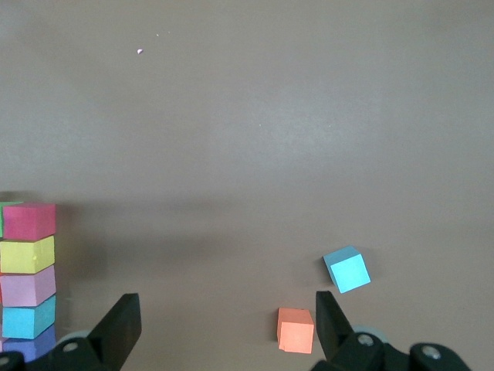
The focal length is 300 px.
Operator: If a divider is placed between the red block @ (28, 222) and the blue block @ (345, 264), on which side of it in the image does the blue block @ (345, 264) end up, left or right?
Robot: right
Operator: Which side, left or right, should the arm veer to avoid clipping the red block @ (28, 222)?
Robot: right
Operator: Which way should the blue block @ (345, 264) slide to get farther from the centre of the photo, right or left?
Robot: right
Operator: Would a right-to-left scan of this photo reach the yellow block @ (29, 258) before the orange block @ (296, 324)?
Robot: no
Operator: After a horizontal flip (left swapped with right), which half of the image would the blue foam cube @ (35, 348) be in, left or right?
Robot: right
